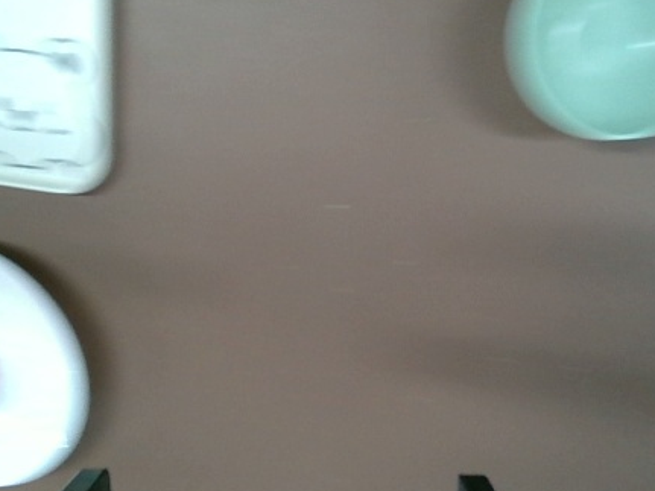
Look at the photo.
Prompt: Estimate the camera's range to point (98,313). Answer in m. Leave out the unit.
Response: 0.482

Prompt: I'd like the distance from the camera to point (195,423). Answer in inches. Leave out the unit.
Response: 19.4

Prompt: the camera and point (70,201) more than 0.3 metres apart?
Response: yes

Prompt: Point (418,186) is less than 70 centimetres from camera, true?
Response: yes

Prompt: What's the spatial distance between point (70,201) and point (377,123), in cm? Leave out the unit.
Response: 24.6

